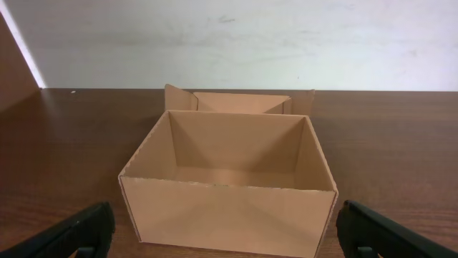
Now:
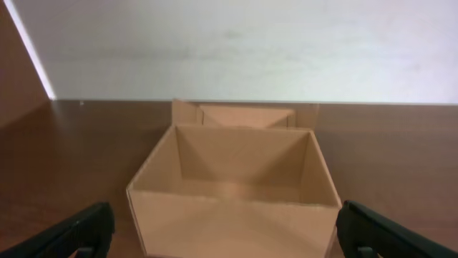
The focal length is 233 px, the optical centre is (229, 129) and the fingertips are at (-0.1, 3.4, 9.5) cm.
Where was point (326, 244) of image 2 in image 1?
[320, 232]
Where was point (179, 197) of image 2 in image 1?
[172, 183]
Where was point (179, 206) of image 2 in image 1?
[173, 191]
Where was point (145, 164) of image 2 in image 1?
[137, 150]
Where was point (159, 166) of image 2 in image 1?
[152, 152]
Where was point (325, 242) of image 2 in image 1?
[319, 231]
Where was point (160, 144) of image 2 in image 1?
[153, 130]
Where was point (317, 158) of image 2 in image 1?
[313, 143]
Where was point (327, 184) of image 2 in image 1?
[322, 169]
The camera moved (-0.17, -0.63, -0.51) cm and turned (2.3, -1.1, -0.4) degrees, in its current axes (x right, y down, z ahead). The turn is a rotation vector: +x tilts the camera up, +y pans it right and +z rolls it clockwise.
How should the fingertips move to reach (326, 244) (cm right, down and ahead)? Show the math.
Match in image 1: (320, 232)
Lens distortion: small
Corrected for the turn = (320, 232) rotated by (-2.3, 1.1, 0.4) degrees = (326, 245)
Shift in y = 245 - 244 = 1 px, too small to triangulate
Depth ≈ 21.7 cm
Right of the camera = (x - centre x) × depth / focal length = (326 - 229) × 21.7 / 233 = 9.0 cm
Down from the camera = (y - centre y) × depth / focal length = (244 - 129) × 21.7 / 233 = 10.7 cm
Offset = (right, down, depth) - fingertips = (9.0, 10.7, 21.7) - (-0.1, 3.4, 9.5) = (9.1, 7.3, 12.2) cm
Is that point where the fingertips would close? no
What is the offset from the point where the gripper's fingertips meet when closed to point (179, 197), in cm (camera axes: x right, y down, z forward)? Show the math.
Match in image 1: (172, 183)
Lens distortion: small
Corrected for the turn = (172, 183) rotated by (-2.3, 1.1, 0.4) degrees = (176, 192)
Shift in y = 192 - 197 = -5 px, too small to triangulate
Depth ≈ 21.0 cm
Right of the camera = (x - centre x) × depth / focal length = (179 - 229) × 21.0 / 233 = -4.5 cm
Down from the camera = (y - centre y) × depth / focal length = (197 - 129) × 21.0 / 233 = 6.1 cm
Offset = (right, down, depth) - fingertips = (-4.5, 6.1, 21.0) - (-0.1, 3.4, 9.5) = (-4.4, 2.7, 11.5) cm
Is that point where the fingertips would close? no
